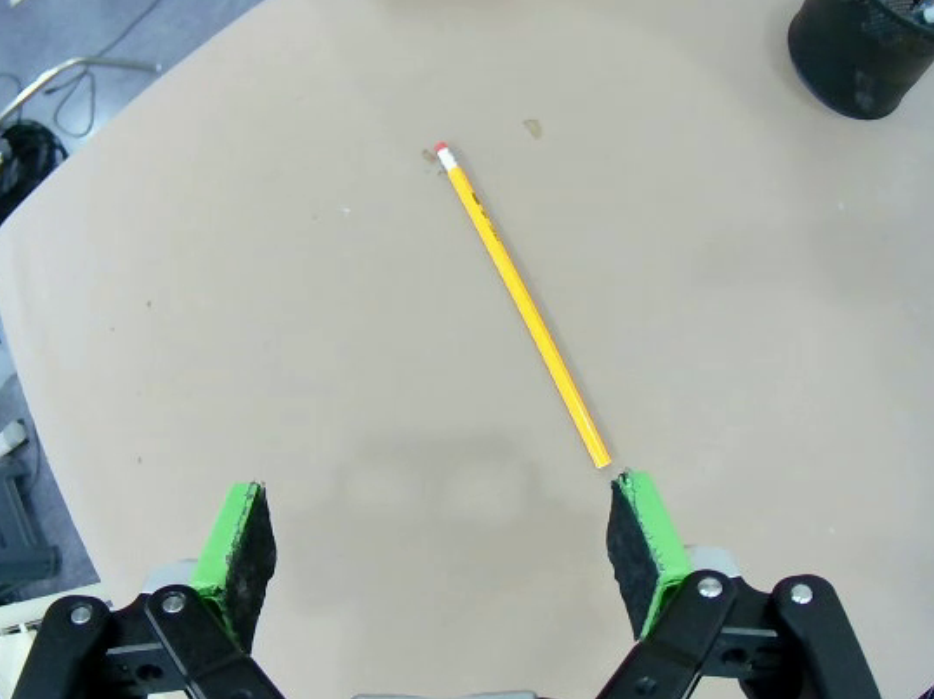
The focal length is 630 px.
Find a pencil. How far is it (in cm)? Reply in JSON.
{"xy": [526, 302], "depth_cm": 30.6}
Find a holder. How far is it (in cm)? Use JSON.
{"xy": [879, 6], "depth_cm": 19.5}
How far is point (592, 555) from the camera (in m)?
0.286
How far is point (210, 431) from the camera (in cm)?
34.2
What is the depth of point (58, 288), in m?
0.385
